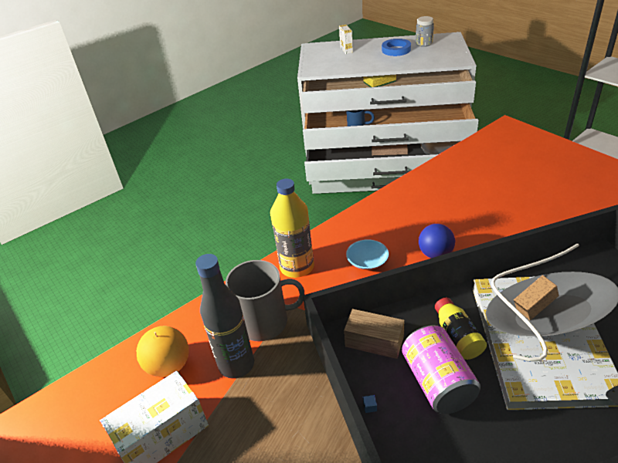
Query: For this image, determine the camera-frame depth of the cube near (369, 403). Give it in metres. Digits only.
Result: 0.794
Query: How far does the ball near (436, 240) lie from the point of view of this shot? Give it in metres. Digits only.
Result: 0.993
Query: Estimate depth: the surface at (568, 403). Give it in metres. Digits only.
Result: 0.776
